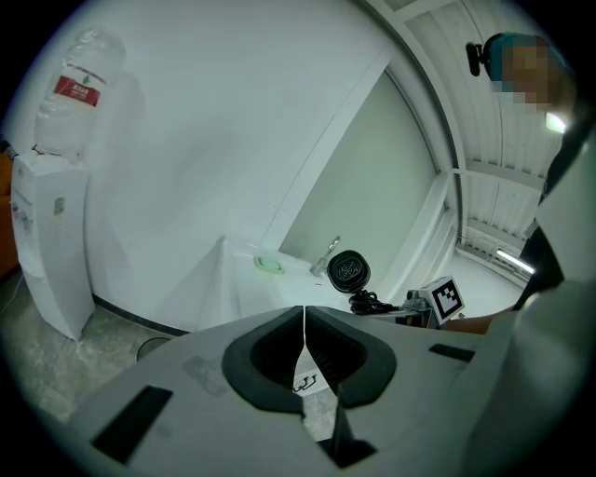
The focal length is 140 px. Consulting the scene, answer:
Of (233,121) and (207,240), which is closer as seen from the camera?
(233,121)

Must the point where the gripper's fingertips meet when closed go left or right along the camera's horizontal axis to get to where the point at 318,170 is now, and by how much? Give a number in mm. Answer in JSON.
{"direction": "right", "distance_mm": 83}

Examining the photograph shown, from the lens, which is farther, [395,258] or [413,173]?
[395,258]

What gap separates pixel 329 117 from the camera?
53.3cm

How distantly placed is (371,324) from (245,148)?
61.4 cm

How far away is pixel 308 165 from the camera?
1.942 feet

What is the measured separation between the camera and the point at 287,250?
0.874 metres

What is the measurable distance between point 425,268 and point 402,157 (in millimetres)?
2146

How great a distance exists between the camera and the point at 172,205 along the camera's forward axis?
430 millimetres

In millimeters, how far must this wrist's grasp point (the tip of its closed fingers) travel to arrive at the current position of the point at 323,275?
733

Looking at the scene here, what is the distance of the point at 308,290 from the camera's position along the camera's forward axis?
2.299 feet

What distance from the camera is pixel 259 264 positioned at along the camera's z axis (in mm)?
565

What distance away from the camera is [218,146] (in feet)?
1.396

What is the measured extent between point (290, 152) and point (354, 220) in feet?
2.308

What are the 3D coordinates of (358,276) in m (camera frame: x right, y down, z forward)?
(0.098, 0.064, 0.218)

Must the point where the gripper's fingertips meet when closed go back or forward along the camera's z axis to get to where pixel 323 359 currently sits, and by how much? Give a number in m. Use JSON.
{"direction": "back", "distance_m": 0.032}

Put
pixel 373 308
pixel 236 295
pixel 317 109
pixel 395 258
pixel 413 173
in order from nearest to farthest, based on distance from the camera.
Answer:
pixel 373 308 → pixel 236 295 → pixel 317 109 → pixel 413 173 → pixel 395 258

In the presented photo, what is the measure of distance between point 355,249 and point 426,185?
1423mm

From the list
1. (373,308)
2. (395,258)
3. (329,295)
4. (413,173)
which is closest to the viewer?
(373,308)

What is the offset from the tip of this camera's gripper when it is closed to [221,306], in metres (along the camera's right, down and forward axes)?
(-0.174, 0.094, 0.149)

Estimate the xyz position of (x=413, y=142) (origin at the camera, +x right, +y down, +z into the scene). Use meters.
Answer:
(1.180, -0.990, 1.040)

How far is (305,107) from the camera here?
1.571 ft

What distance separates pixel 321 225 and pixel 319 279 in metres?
0.350

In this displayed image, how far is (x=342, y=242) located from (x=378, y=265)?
2.523 feet

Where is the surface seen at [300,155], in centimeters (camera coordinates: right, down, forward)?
(0.4, -36.1, 56.0)

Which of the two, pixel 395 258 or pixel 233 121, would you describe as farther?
pixel 395 258

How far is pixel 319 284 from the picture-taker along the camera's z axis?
0.741 meters
